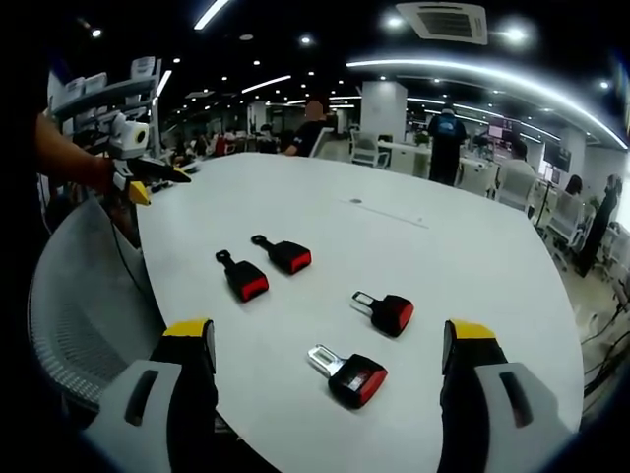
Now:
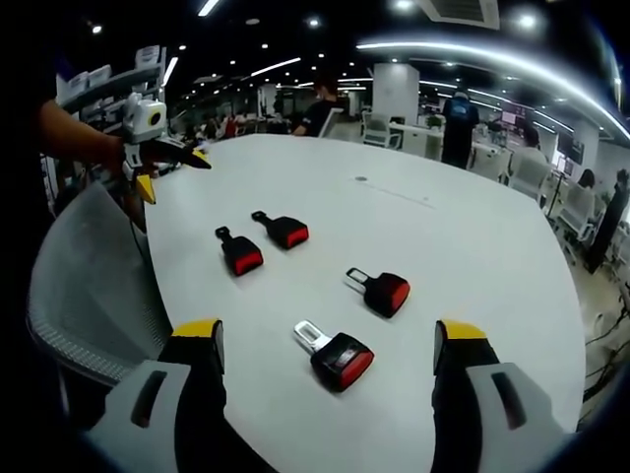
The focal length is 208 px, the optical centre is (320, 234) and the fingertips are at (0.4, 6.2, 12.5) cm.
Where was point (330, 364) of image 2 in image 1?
[348, 384]
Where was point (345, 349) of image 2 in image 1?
[360, 369]
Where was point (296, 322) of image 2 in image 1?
[310, 347]
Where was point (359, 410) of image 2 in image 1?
[375, 425]
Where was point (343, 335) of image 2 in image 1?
[357, 356]
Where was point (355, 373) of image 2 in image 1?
[372, 391]
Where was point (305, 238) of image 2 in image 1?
[308, 263]
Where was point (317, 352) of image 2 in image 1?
[334, 374]
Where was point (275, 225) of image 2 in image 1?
[277, 249]
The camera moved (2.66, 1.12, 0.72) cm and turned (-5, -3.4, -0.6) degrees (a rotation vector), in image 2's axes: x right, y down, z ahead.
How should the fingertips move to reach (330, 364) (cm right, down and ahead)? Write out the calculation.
In image 1: (348, 384)
Lens distortion: too large to triangulate
Estimated depth: about 16.2 cm
Right of the camera: about 0.9 cm
Down from the camera: about 11.7 cm
From the fingertips = (right, down, depth) - fingertips = (0.9, 11.7, 16.2) - (0.4, 6.2, 12.5) = (0.5, 5.5, 3.7) cm
Between the fingers? no
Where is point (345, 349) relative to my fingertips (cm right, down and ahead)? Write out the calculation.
In image 1: (360, 369)
Lens distortion: too large to triangulate
Estimated depth: about 17.4 cm
Right of the camera: about 2.3 cm
Down from the camera: about 10.8 cm
From the fingertips = (right, down, depth) - fingertips = (2.3, 10.8, 17.4) - (0.4, 6.2, 12.5) = (1.9, 4.6, 4.9) cm
Between the fingers? no
